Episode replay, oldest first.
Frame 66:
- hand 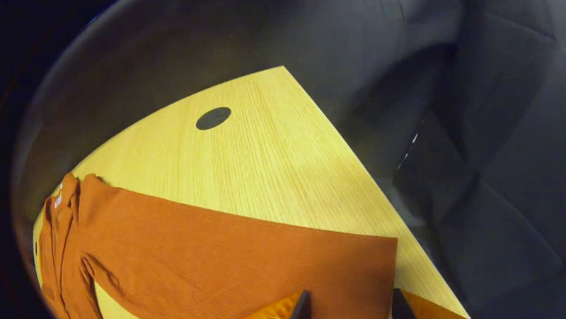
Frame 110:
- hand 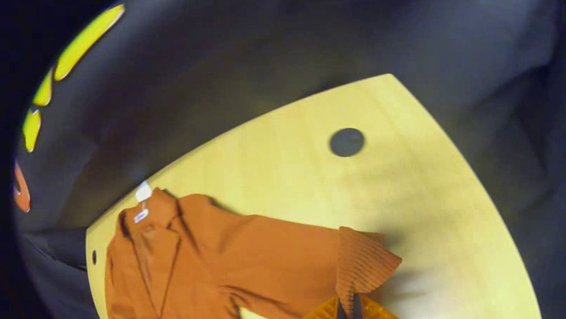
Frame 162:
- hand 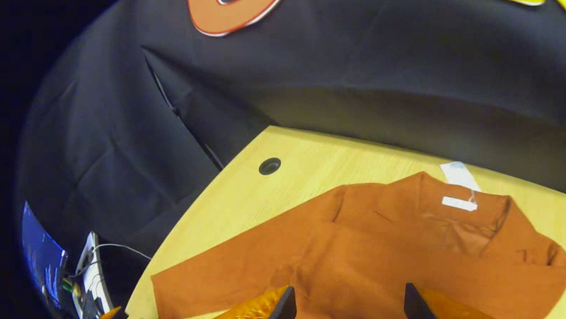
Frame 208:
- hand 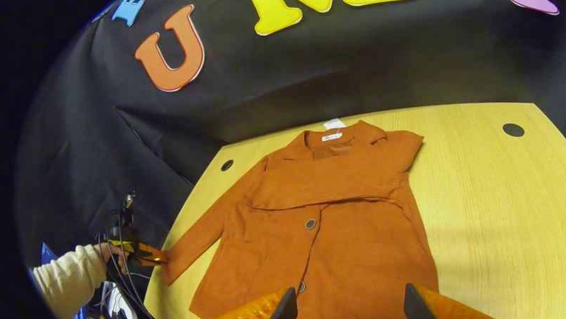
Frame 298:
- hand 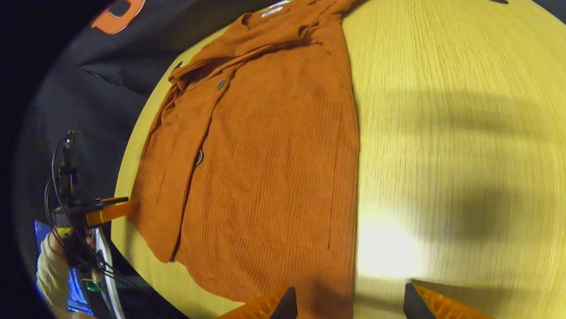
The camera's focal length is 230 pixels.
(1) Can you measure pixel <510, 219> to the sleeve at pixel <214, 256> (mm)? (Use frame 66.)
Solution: 470 mm
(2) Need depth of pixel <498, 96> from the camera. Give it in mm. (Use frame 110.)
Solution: 309 mm
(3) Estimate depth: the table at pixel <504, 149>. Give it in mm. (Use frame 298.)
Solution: 112 mm
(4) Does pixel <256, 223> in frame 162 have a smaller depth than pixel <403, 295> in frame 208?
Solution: No
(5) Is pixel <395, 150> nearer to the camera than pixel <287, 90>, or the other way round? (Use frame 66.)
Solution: Pixel <287, 90>
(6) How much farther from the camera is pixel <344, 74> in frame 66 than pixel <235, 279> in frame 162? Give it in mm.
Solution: 85 mm
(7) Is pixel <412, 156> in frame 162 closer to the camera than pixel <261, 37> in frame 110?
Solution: No
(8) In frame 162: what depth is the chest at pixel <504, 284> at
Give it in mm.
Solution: 141 mm
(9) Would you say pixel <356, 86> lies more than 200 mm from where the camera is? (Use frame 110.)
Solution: Yes
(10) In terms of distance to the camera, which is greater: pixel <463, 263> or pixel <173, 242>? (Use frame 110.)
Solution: Pixel <173, 242>
